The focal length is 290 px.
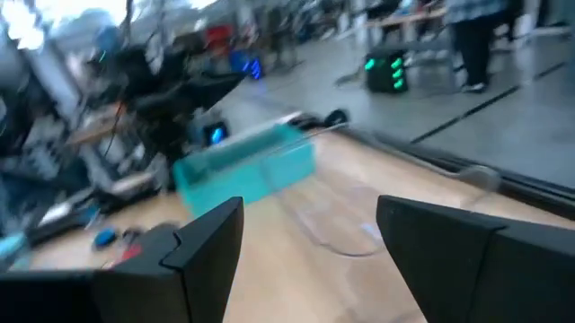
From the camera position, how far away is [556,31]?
3.40m

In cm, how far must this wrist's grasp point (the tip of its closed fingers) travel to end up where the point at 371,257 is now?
27.5

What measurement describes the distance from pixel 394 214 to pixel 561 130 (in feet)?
8.55

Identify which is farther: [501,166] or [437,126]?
[437,126]

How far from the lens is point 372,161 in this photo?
54.8cm

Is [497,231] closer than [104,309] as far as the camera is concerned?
No

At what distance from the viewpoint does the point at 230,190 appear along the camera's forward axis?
503 millimetres

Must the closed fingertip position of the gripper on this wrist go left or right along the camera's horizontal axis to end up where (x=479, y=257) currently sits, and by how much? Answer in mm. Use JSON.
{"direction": "right", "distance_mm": 29}

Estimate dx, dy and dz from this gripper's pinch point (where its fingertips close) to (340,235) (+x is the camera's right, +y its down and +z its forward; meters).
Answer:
(0.064, 0.084, 0.286)

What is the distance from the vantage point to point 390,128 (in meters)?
2.65

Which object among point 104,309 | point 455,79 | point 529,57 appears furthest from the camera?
point 529,57

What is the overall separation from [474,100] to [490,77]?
430 millimetres

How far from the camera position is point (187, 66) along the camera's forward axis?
526 mm

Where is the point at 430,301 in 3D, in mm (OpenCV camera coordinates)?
(38, 37, 76)

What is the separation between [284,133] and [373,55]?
323.4 centimetres

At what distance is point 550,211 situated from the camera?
33.7cm

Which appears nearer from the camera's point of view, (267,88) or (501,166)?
(501,166)

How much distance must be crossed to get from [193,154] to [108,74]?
0.742 ft

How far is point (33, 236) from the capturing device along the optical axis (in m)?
0.59

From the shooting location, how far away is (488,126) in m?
2.24

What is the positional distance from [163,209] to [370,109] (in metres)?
2.94

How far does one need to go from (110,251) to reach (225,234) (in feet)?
1.73

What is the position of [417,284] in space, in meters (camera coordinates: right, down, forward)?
(0.037, 0.035, 0.082)

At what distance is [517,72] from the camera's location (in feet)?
9.98

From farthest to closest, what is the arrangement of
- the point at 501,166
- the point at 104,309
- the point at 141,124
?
the point at 501,166 > the point at 141,124 > the point at 104,309

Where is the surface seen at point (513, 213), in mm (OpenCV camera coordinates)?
(276, 65, 351)

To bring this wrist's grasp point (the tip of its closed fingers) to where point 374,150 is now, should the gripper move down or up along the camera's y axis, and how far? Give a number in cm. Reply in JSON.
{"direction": "up", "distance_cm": 3.7}
